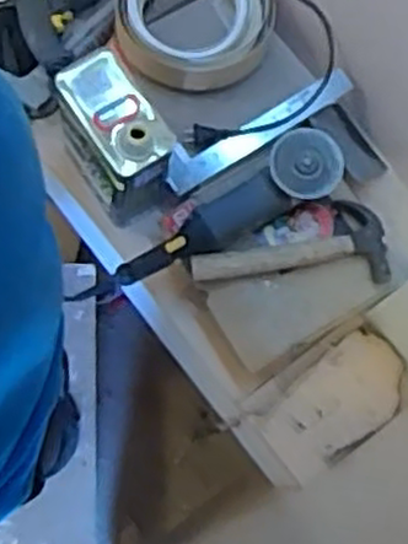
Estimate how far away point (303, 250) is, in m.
1.233
